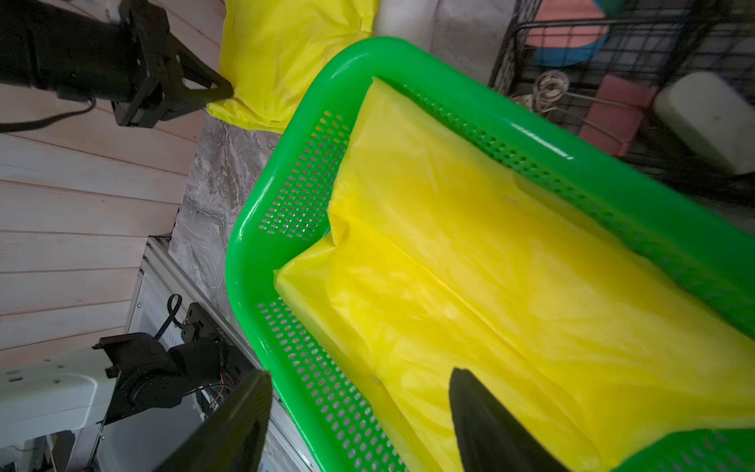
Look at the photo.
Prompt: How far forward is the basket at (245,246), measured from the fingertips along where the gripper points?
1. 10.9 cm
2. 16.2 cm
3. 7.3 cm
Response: 2.

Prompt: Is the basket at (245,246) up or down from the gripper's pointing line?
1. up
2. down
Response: 2.

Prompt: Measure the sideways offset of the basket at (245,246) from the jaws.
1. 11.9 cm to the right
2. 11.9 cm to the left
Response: 2.

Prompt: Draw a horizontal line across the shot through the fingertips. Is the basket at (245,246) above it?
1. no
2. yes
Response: 2.

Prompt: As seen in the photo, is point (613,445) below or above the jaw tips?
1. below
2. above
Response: 1.

